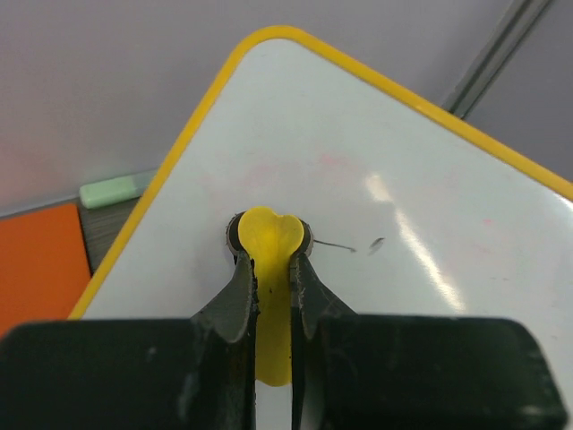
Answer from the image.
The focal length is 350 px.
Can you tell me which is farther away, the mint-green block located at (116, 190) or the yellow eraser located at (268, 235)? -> mint-green block
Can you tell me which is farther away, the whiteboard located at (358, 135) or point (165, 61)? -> point (165, 61)
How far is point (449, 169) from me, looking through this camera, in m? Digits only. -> 0.155
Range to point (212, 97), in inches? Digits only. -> 7.0
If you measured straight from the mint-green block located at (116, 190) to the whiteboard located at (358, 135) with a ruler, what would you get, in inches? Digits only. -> 9.6
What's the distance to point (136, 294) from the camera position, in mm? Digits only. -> 188
